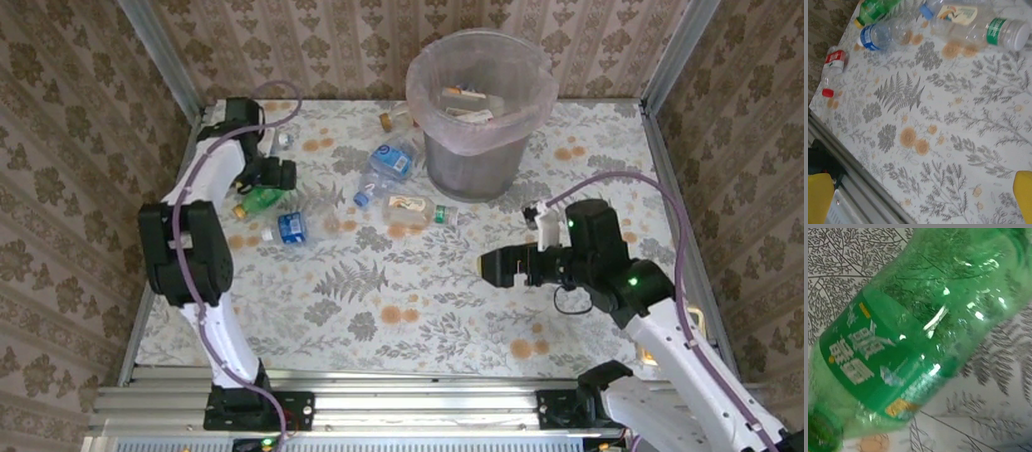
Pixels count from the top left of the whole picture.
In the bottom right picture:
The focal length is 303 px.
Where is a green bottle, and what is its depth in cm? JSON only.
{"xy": [919, 344], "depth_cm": 12.2}
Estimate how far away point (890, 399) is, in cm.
12.4
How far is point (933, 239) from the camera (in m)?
0.125
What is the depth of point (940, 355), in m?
0.125
